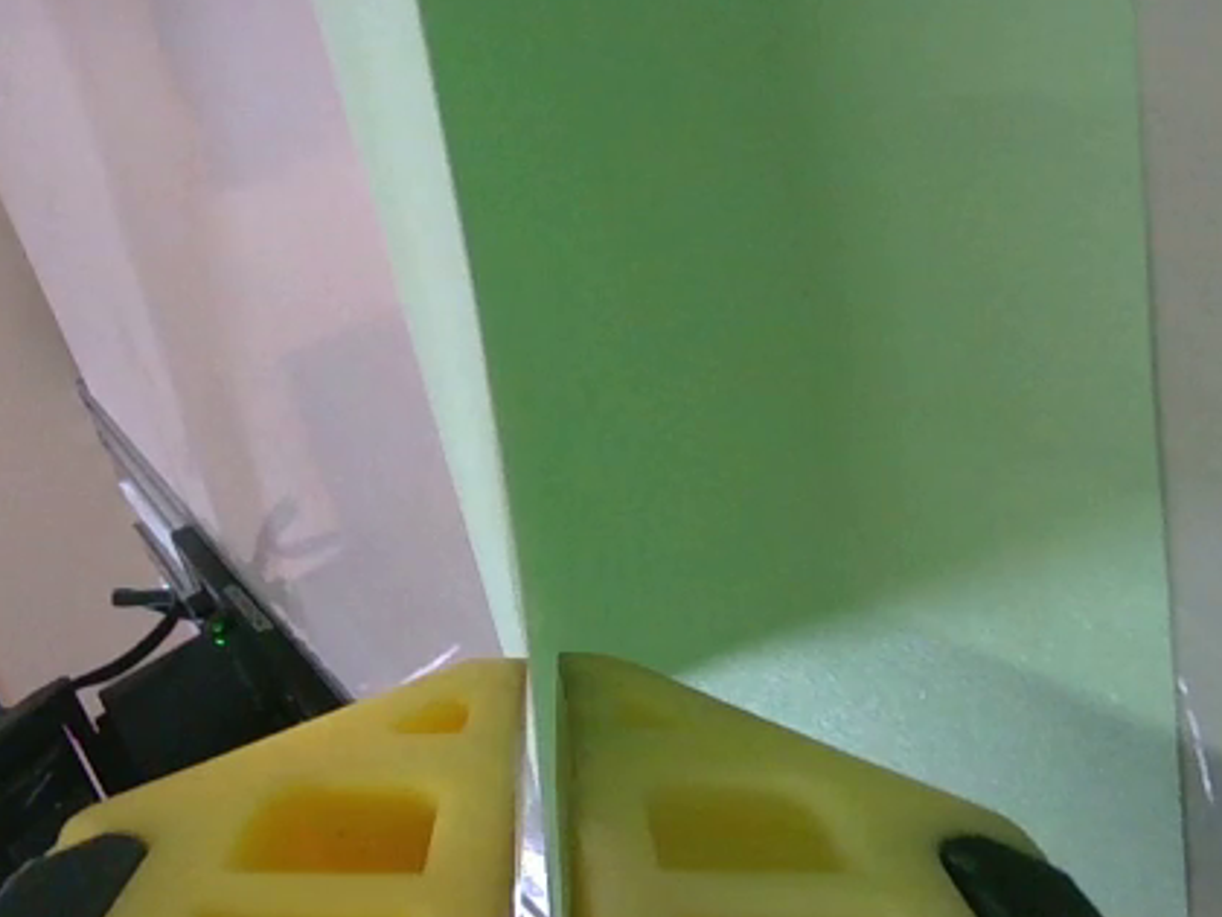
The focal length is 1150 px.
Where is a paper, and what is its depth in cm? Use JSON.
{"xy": [766, 129], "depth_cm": 8.5}
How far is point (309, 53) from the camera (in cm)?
16.4
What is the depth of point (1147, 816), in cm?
8.7
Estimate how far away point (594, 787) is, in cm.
6.9
